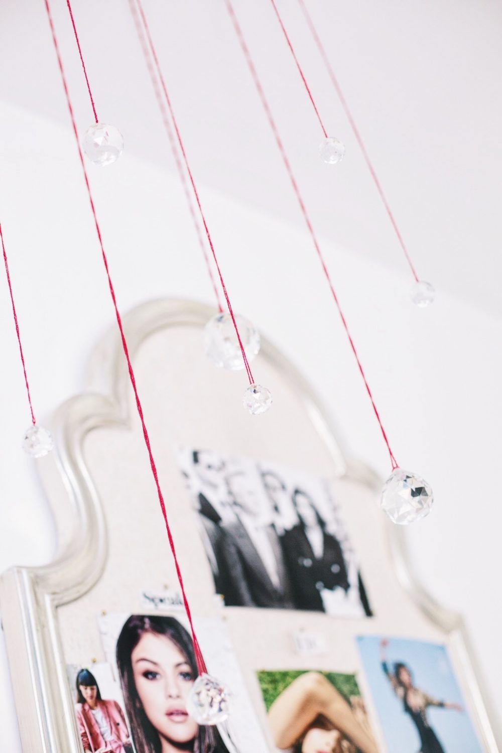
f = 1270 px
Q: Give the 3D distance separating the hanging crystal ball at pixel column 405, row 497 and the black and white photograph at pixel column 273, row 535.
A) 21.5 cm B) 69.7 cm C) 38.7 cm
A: C) 38.7 cm
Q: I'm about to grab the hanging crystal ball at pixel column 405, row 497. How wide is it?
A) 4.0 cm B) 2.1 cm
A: A) 4.0 cm
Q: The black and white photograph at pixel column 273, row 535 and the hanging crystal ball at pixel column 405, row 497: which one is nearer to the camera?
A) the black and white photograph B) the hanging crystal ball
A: B) the hanging crystal ball
